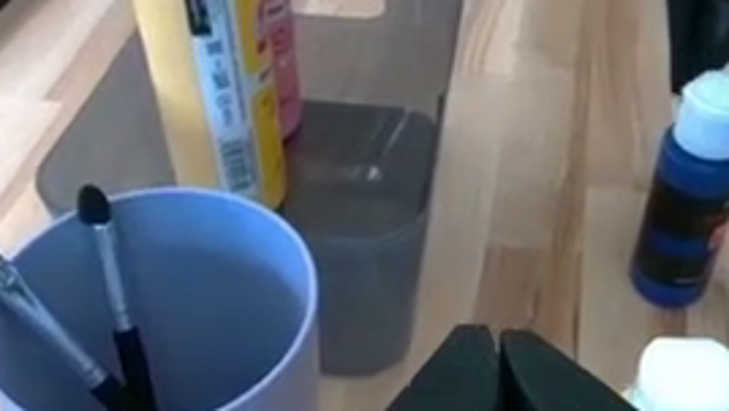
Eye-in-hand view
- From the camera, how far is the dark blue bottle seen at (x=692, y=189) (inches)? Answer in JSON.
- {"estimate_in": 12.8}
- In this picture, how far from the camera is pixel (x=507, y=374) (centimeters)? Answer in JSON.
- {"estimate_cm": 9.0}
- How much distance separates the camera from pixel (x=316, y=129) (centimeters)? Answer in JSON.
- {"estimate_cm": 46.5}
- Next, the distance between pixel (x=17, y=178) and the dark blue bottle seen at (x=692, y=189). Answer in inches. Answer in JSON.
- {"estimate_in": 12.5}
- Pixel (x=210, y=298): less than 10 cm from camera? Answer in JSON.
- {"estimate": false}
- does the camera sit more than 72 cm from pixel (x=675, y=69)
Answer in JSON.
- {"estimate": false}
